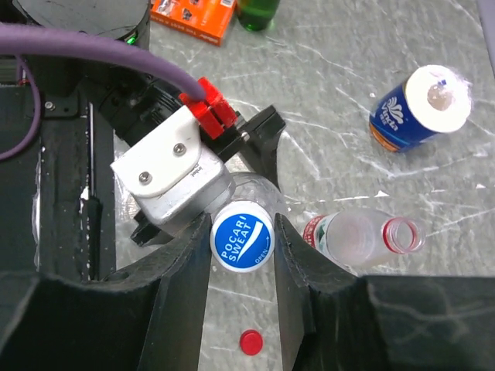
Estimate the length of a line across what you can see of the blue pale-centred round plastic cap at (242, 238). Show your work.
Real size ≈ 3.1 cm
Opposite edges: (242, 201), (242, 272)
Size in pixels = 272 - 201 = 71 px
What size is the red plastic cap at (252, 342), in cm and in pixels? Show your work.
Real size ≈ 3.1 cm
Opposite edges: (240, 342), (262, 342)
Size in pixels = 262 - 240 = 22 px
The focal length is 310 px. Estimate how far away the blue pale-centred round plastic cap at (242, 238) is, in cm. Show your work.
Depth = focal length * real size / size in pixels = 310 * 3.1 / 71 = 13.5 cm
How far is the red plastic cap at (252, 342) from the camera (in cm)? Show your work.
Depth = focal length * real size / size in pixels = 310 * 3.1 / 22 = 43.7 cm
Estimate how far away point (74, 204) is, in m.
0.421
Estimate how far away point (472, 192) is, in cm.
53.3
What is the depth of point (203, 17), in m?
0.481
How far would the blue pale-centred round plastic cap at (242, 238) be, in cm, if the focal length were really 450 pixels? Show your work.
Depth = focal length * real size / size in pixels = 450 * 3.1 / 71 = 19.6 cm
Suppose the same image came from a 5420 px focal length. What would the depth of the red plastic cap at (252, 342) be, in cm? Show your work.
Depth = focal length * real size / size in pixels = 5420 * 3.1 / 22 = 763.7 cm
